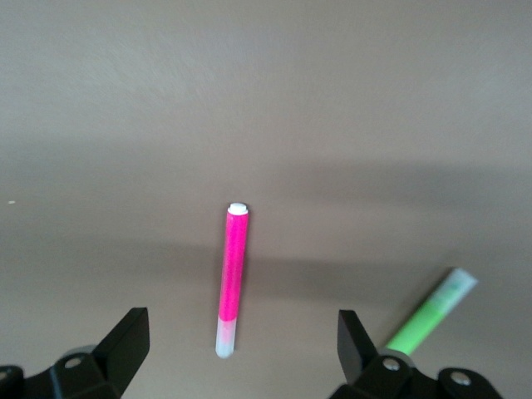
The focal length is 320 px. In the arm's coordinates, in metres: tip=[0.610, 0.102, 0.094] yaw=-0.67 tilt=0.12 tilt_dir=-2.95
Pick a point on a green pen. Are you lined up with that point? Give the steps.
Green pen: pixel (459, 283)
Spot straight below the gripper: (263, 249)
Offset right in the image ≈ 0.152 m
Offset up in the image ≈ -0.023 m
Image right, in the arm's axes = (cos(yaw), sin(yaw)) = (cos(-0.67), sin(-0.67)) = (0.784, -0.621)
Image up, in the arm's axes = (-sin(yaw), cos(yaw)) = (0.621, 0.784)
Move = offset right × image right + offset up × image up = 0.152 × (0.784, -0.621) + (-0.023) × (0.621, 0.784) = (0.105, -0.112) m
Goal = tip + move = (0.610, 0.102) + (0.105, -0.112) = (0.715, -0.010) m
Length of the move = √(0.105² + (-0.112)²) = 0.154 m
Lined up (within 0.02 m)? 0.154 ≥ 0.02, so no
